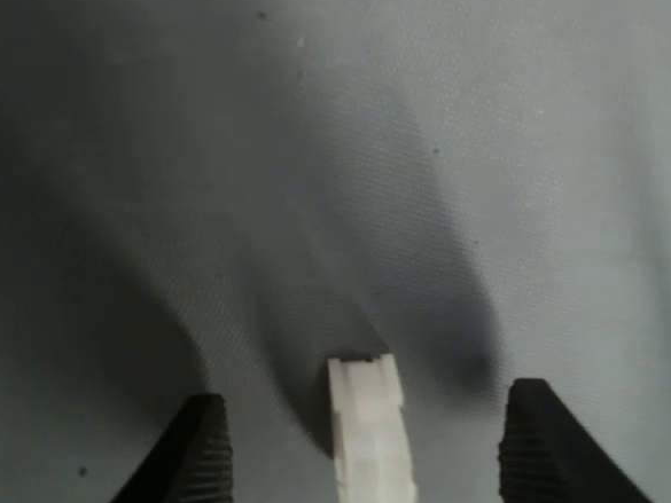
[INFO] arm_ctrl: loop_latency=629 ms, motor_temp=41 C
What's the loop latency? 629 ms
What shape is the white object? It is a narrow, elongated block with a roughly squared-off end.
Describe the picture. A small whitish plastic piece lies on wrinkled grey fabric between two dark, ridged gripper fingertips.
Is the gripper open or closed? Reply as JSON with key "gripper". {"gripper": "open"}
Taking the spot at <379, 171> as the closer one, how much farther is the spot at <85, 480>? Tell me briefly. Something like 0.023 m.
Say which is more distant from the camera: the spot at <114, 437> or the white terminal near <372, 449>. Tell me briefly. Probably the spot at <114, 437>.
